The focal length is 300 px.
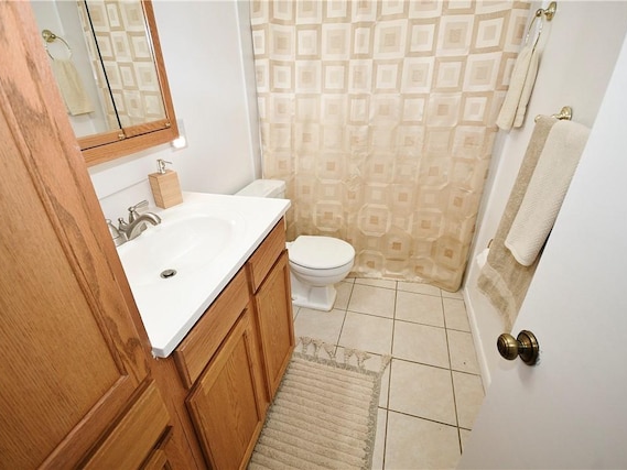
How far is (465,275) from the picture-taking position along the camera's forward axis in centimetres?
205

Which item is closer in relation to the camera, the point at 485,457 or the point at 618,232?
the point at 618,232

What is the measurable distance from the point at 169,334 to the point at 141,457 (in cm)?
23

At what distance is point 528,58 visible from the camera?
126 cm

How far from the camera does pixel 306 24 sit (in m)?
1.64

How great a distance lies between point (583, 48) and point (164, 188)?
155 centimetres

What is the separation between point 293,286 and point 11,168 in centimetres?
177

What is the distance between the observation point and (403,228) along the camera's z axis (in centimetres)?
200

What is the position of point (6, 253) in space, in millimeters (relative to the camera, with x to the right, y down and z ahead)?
(-319, 19, 322)

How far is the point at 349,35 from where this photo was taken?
161cm

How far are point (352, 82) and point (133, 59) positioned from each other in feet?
3.56

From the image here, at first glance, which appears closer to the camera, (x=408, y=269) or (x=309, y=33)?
(x=309, y=33)

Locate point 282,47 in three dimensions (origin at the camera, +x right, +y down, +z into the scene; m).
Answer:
(-0.17, -1.08, 1.73)

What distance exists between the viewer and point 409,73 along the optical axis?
63.0 inches

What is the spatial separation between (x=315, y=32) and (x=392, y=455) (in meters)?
2.10

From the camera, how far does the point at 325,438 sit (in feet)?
4.19

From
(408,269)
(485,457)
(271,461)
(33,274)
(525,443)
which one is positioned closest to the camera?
(33,274)

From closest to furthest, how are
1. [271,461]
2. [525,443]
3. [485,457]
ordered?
[525,443], [485,457], [271,461]

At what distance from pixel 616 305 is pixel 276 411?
1363mm

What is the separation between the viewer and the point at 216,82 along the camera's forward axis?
1552 mm

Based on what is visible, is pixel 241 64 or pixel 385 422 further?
pixel 241 64

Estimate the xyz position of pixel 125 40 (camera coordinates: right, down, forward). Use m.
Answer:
(-0.67, -0.69, 1.08)

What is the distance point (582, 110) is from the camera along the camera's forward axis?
91cm
